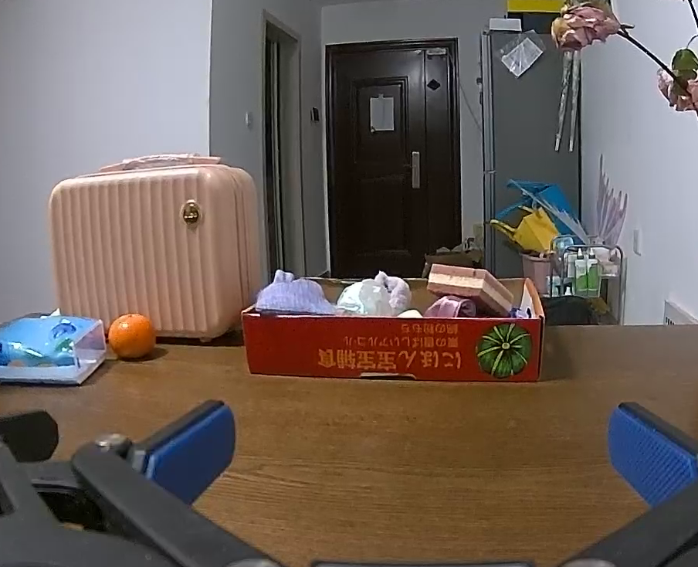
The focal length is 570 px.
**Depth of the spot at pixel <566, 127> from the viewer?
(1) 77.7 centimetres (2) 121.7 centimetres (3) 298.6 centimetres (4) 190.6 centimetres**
(3)

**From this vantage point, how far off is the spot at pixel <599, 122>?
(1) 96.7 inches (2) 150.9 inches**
(1)

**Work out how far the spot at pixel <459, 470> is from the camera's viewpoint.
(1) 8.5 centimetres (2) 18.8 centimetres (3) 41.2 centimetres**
(3)

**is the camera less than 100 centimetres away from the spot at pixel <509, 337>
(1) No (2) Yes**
(2)

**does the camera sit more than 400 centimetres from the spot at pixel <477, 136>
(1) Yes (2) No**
(1)

